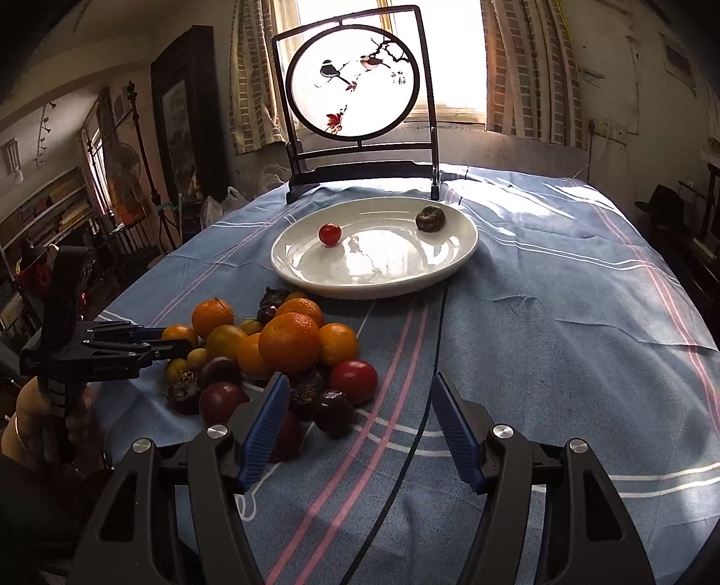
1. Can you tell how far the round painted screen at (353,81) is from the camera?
Estimated at 46 centimetres.
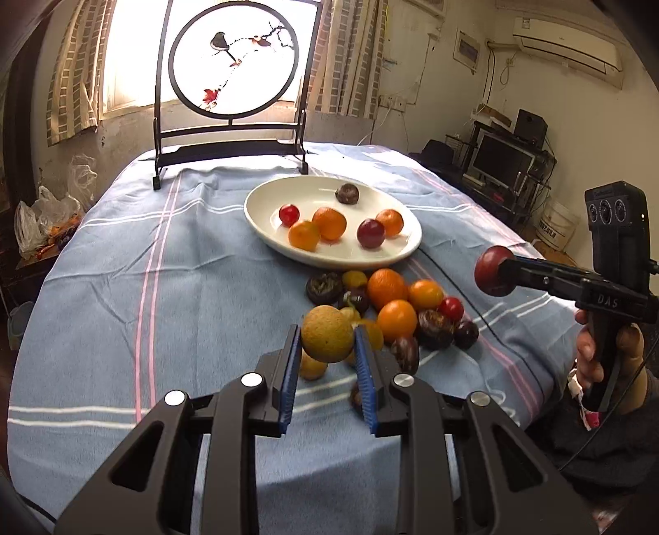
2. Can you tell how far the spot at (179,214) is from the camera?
Estimated at 34 centimetres.
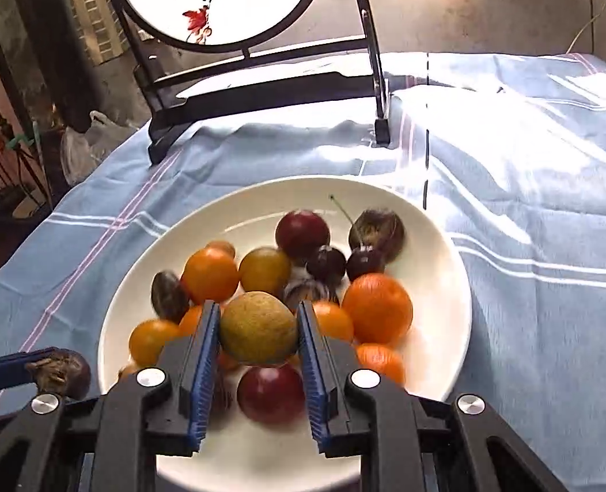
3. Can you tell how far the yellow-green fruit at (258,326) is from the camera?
Estimated at 11 centimetres.
